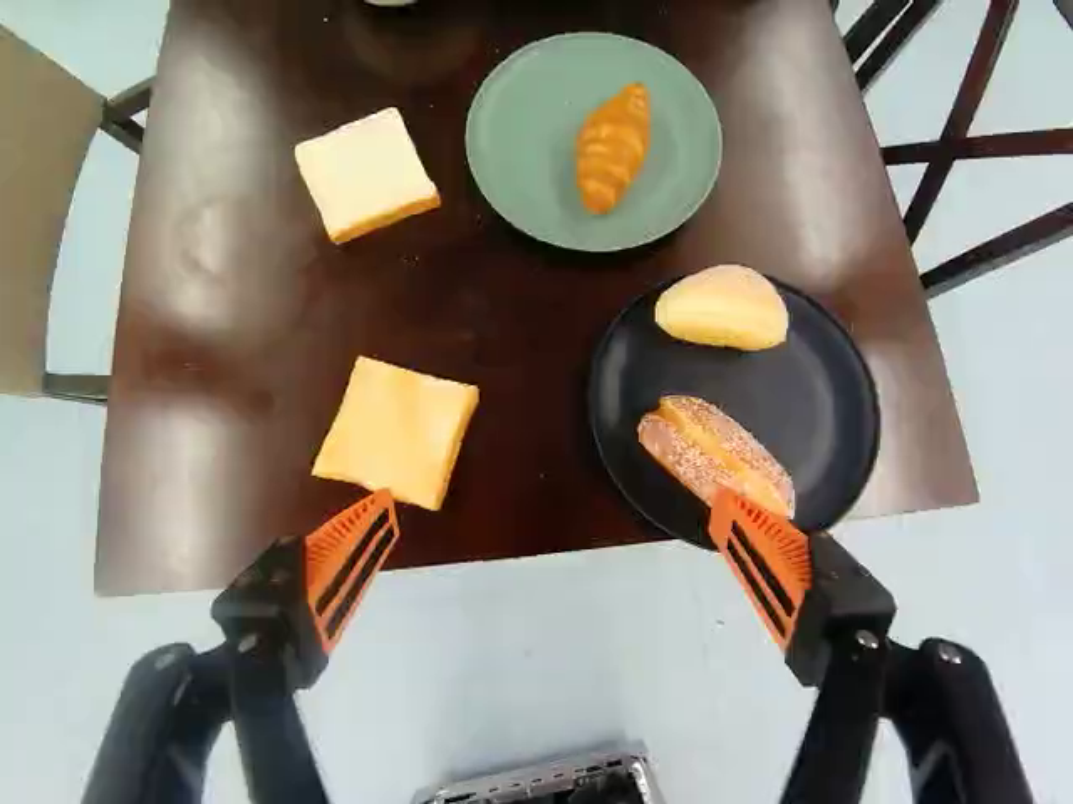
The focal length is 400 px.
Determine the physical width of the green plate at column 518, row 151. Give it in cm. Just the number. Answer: 25.9
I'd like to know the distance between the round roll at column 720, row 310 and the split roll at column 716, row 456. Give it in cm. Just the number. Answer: 11.9
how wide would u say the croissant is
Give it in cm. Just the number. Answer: 6.6
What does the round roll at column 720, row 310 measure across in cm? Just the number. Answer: 6.6
